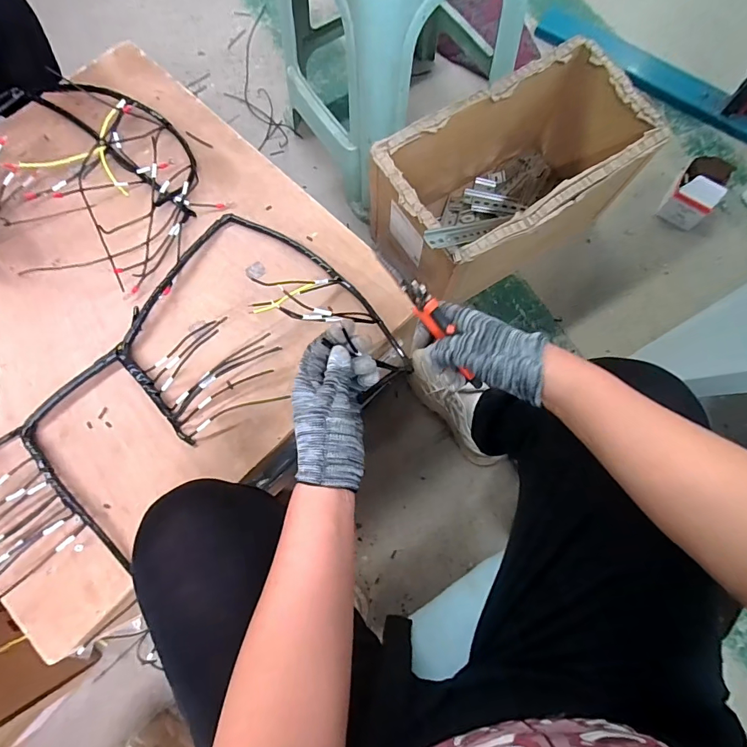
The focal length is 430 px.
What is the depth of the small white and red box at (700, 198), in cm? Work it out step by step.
Opposite edges: (722, 159), (674, 227)
Actual span ~ 17.7 cm
Span in the image = sqrt((722 - 674)**2 + (227 - 159)**2) = 83 px
Distance = focal length * actual span / span in the image = 430 * 17.7 / 83 = 91.7 cm
